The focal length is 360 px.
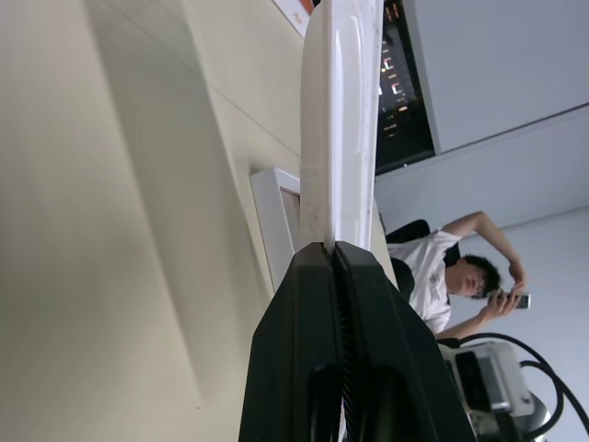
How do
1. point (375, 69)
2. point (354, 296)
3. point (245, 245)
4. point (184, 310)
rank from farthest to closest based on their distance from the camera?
1. point (245, 245)
2. point (184, 310)
3. point (375, 69)
4. point (354, 296)

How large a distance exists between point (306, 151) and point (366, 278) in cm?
5.0

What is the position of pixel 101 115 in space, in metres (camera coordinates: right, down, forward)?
(-0.085, -0.047, 0.159)

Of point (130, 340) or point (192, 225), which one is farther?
point (192, 225)

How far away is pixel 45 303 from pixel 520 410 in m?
0.274

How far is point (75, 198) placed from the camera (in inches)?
5.30

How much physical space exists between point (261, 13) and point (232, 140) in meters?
0.246

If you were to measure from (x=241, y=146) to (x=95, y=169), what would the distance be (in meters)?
0.139

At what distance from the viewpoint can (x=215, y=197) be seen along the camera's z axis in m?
0.223

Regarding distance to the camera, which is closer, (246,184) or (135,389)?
(135,389)

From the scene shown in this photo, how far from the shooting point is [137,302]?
0.146m

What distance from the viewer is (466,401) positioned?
10.28 inches

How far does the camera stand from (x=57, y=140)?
135 millimetres

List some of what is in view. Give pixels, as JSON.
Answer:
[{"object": "person", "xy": [451, 275]}]

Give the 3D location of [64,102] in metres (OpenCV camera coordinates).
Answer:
(-0.092, -0.048, 0.143)

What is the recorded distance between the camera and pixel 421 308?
128.5 cm

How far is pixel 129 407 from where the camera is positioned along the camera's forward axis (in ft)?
0.420

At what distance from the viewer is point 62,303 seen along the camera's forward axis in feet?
0.388
